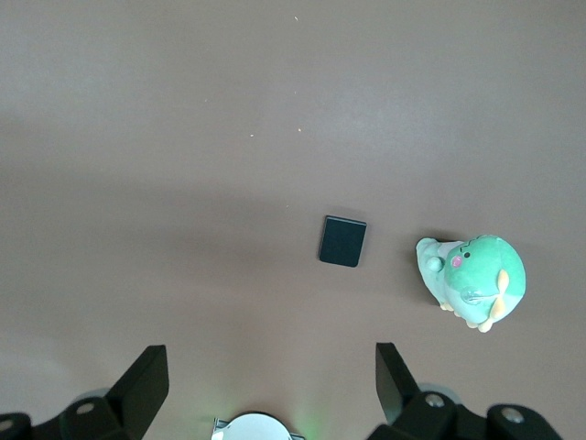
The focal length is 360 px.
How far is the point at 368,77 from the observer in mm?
590

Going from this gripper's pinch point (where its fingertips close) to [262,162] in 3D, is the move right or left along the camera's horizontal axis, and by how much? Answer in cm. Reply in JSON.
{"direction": "left", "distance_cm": 4.7}

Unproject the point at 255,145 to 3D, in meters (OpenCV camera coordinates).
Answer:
(-0.069, -0.133, 0.621)

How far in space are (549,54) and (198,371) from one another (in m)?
0.84

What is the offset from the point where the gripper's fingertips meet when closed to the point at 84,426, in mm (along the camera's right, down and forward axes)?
(-46, -4, -68)

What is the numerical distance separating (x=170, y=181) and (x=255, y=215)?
16.4 cm

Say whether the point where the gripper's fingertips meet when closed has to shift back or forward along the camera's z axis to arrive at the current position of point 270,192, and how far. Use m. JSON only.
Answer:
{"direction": "forward", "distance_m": 0.471}

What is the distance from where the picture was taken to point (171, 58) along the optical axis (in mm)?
602

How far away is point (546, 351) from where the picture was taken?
0.66 m

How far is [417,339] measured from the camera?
67.0cm

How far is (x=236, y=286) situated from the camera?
671mm

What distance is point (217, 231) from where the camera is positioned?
653 millimetres

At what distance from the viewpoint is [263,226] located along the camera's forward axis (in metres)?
0.65

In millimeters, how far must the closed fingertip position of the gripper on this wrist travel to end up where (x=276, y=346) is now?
558

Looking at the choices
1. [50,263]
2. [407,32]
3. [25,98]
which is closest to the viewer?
[407,32]

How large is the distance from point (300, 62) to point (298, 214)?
0.848 ft

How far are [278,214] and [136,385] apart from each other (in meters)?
0.53

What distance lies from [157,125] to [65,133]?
0.562ft

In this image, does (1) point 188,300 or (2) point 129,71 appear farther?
(1) point 188,300

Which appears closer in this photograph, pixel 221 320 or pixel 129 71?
pixel 129 71

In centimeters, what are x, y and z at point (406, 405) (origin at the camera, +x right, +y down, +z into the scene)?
(3.4, 5.7, 10.9)

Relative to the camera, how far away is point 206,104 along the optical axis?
61.2 cm

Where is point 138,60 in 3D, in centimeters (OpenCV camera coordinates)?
(-26.9, -27.8, 60.5)

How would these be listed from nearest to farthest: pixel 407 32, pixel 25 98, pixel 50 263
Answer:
1. pixel 407 32
2. pixel 25 98
3. pixel 50 263

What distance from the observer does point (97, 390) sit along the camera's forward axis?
2.398ft

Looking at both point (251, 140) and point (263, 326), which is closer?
point (251, 140)

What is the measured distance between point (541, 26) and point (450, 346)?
56.7 centimetres
